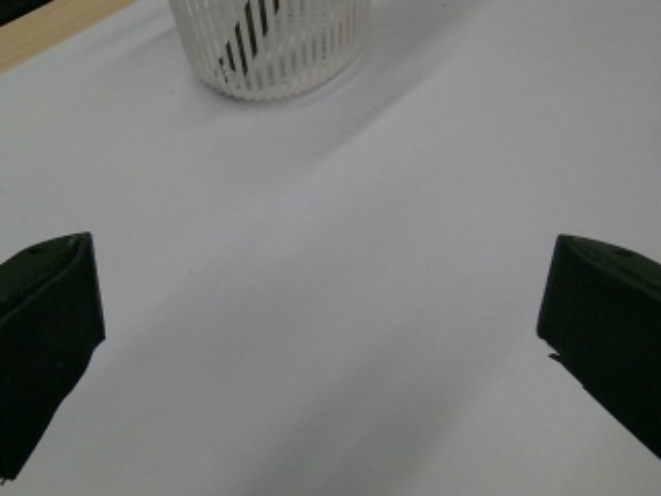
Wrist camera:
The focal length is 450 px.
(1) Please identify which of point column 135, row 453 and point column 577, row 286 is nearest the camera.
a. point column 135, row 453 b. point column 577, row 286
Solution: b. point column 577, row 286
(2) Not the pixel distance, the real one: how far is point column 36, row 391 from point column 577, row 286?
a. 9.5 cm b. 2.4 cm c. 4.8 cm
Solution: a. 9.5 cm
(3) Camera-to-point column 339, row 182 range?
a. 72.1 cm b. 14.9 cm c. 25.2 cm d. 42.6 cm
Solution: c. 25.2 cm
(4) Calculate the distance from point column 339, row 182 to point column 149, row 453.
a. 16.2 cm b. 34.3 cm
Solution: a. 16.2 cm
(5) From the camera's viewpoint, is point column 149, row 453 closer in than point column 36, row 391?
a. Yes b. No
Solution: b. No
